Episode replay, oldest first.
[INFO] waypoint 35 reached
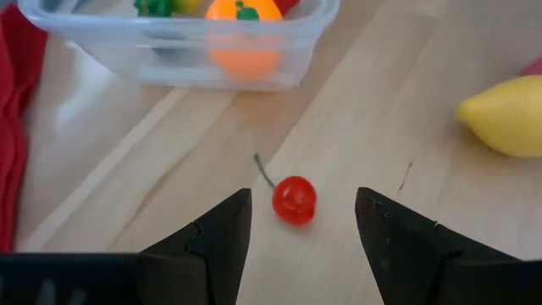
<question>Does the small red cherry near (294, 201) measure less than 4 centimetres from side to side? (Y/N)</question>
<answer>Y.</answer>
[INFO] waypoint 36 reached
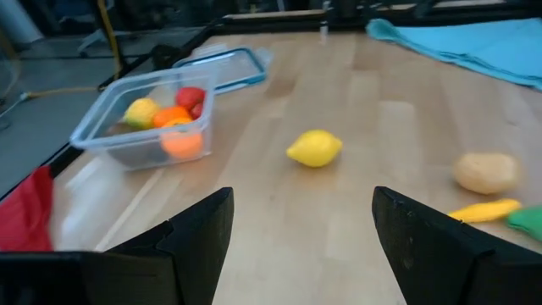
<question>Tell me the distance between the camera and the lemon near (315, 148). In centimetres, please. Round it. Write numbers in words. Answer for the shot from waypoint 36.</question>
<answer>Thirty-one centimetres.</answer>
